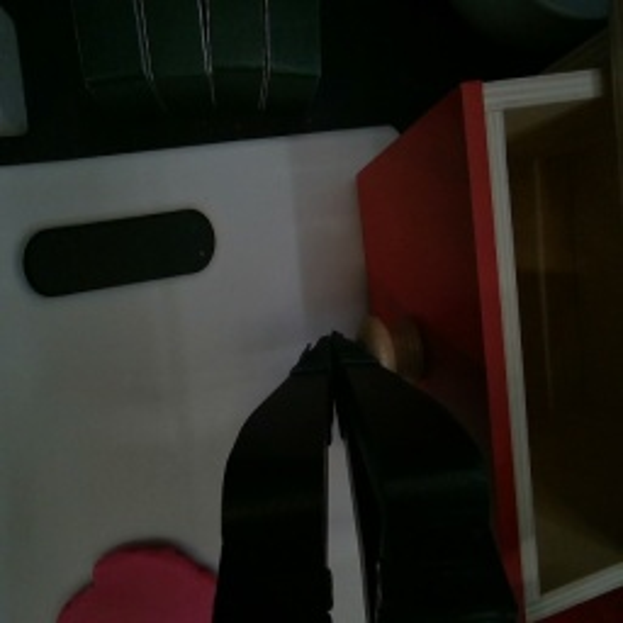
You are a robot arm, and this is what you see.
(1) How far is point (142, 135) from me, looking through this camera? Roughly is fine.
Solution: From the viewpoint of this photo, point (142, 135) is 17 centimeters away.
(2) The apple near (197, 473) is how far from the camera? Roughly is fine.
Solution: I don't see an apple.
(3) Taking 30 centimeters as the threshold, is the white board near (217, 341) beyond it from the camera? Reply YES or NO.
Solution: NO.
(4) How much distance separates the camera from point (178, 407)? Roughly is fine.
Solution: Measured from the camera, point (178, 407) is 18 centimeters away.
